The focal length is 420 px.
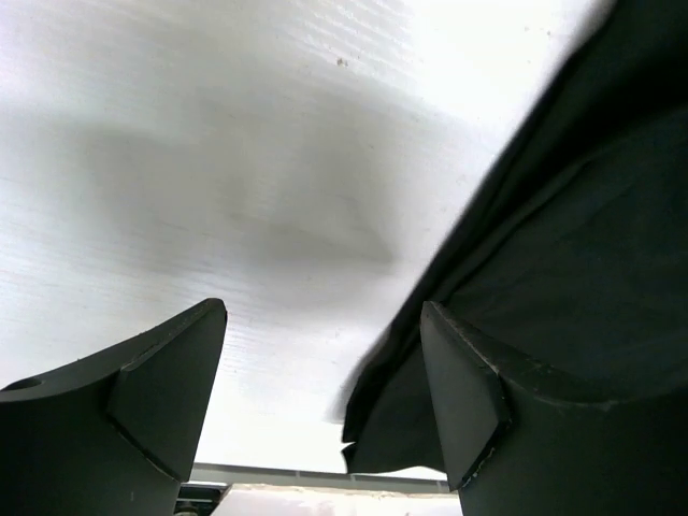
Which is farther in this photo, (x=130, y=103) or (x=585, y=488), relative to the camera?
(x=130, y=103)

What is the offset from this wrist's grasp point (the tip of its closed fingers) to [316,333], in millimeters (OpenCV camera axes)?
(-4, 17, 49)

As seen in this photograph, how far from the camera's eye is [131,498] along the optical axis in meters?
0.086

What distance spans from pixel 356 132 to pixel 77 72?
3.00 inches

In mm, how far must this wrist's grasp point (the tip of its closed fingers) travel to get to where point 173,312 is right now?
71

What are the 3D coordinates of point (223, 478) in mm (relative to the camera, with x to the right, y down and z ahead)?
(-89, 171, 331)

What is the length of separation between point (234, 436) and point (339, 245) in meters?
0.182

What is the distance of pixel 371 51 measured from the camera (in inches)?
4.33

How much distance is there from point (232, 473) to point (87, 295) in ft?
0.713

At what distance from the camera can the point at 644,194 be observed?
0.148 m

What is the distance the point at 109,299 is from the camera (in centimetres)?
17.1

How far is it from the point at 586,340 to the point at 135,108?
21.8cm

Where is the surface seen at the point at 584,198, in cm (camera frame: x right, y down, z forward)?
(8.8, -2.3, 14.8)

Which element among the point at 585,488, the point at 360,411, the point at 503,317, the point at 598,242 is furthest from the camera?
the point at 360,411

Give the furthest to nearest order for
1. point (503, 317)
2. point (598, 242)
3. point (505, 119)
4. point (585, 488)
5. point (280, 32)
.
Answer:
point (503, 317), point (598, 242), point (505, 119), point (280, 32), point (585, 488)

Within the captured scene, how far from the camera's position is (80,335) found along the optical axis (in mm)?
187

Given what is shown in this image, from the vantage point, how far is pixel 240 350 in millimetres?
205

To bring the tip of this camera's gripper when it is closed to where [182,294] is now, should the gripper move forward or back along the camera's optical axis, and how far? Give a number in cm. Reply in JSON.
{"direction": "forward", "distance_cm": 2.3}

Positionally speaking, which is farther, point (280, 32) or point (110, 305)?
point (110, 305)

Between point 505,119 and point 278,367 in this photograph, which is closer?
point 505,119

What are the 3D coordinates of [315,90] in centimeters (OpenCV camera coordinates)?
(-0.6, -4.7, 11.6)

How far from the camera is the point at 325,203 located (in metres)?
0.145

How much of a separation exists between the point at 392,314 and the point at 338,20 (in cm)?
12.4

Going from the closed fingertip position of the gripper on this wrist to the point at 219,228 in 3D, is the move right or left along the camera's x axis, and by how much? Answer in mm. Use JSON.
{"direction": "left", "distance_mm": 36}

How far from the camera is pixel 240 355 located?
0.679 feet

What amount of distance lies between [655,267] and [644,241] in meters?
0.021

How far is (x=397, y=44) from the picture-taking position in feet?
0.358
